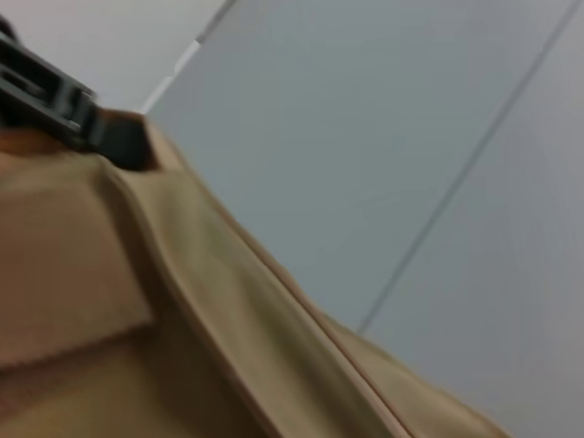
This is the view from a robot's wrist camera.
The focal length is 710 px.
**Question:** Check whether the distance from the camera to the spot at pixel 401,352 is below 400 mm. Write 1 for yes and 0 for no.
**Answer:** 0

**Question:** Which sits further from the lens, the spot at pixel 296,20 or the spot at pixel 459,172? Tell me briefly.
**Answer:** The spot at pixel 296,20 sits farther back.

**Question:** Estimate the distance that separates the spot at pixel 328,93 and the spot at pixel 296,20. Give it in millimeters. Tell me briefly.
**Answer:** ~120 mm

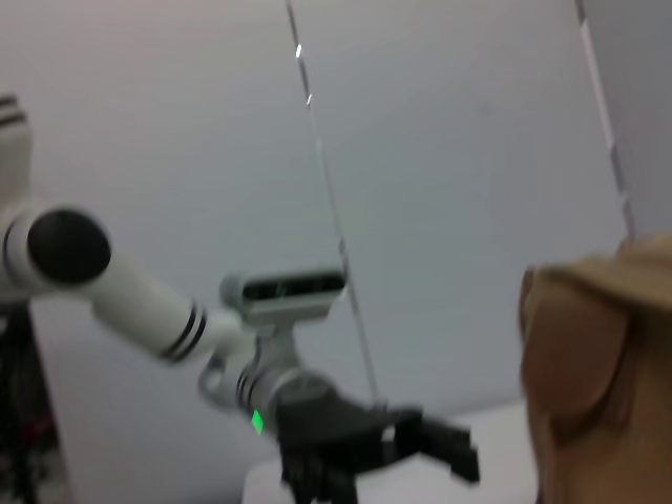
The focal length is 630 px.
**Question:** Check whether the distance from the camera to the spot at pixel 44,222 is below 290 mm. Write 1 for yes and 0 for no.
**Answer:** 0

**Question:** Estimate the distance that separates the spot at pixel 626,230 and the spot at pixel 244,77. Give it in millimeters. Tell me briefly.
**Answer:** ~610 mm

